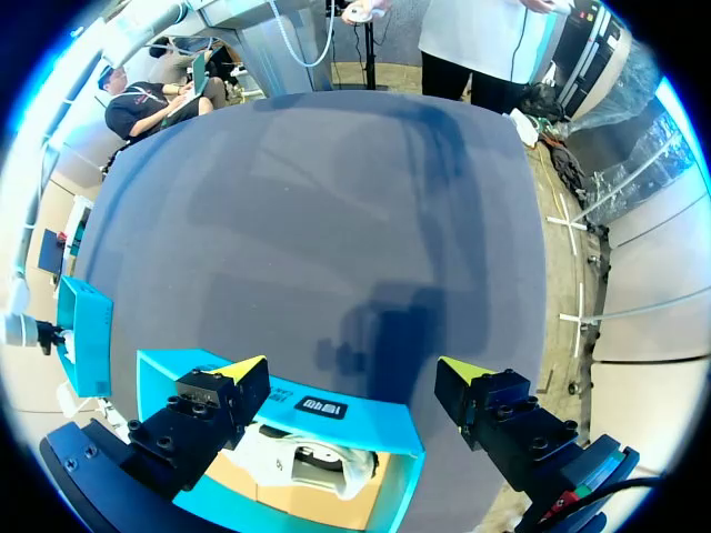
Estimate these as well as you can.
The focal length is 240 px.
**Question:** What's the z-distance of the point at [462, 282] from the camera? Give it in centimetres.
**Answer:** 32.9 cm

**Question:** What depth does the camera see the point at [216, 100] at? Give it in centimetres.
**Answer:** 103.9 cm

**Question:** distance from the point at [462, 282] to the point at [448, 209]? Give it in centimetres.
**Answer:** 12.4 cm

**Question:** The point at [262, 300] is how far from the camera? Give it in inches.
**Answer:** 13.9 in

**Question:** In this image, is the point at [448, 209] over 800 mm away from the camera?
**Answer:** no

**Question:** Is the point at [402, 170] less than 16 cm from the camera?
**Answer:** no

